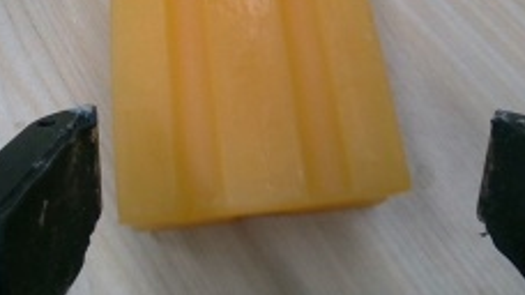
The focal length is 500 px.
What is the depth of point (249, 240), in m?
0.145
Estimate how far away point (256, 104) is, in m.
0.127
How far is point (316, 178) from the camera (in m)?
0.122
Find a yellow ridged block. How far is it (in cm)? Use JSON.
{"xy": [256, 123], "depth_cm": 12.5}
